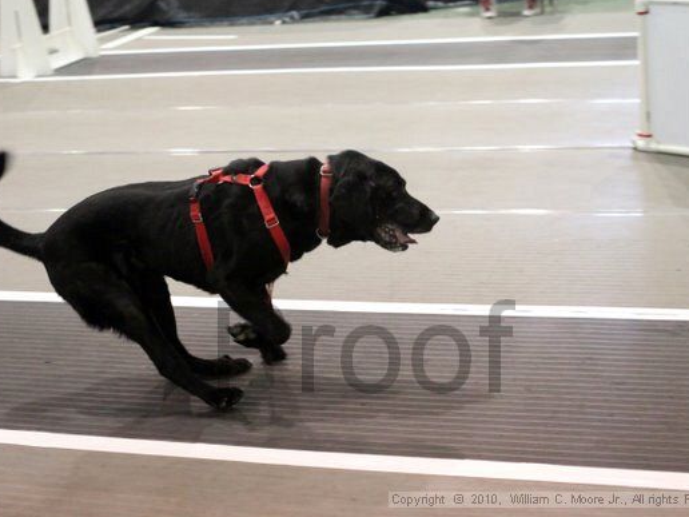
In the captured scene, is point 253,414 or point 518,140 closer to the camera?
point 253,414

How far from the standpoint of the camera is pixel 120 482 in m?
2.72

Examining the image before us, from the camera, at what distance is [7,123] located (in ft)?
23.6

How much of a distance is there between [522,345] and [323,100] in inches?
163

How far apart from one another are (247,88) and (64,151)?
1839 millimetres

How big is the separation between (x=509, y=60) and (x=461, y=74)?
0.53 meters

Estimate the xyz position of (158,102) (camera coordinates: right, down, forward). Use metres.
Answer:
(-1.50, -1.26, 7.52)

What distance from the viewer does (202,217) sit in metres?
2.95

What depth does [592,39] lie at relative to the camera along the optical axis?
8.16 metres

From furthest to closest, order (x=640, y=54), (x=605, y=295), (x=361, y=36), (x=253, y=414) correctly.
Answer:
(x=361, y=36) > (x=640, y=54) > (x=605, y=295) > (x=253, y=414)

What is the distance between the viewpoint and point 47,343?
3.66 meters

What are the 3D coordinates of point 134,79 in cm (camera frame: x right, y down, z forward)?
(-187, -159, 829)

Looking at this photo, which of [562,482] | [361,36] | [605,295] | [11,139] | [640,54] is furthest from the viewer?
[361,36]

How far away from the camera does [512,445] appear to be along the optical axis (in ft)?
9.00

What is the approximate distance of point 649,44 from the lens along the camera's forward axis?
17.1ft

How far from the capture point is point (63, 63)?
9.02 meters

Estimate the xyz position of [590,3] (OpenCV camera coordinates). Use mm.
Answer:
(2595, -2686, 9759)

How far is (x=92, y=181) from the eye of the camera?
567cm

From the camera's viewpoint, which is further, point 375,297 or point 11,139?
point 11,139

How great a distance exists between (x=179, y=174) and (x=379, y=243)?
2907 millimetres

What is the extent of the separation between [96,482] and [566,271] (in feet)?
7.03

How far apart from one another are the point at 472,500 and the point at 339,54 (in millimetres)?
6611

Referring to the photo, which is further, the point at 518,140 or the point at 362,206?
the point at 518,140
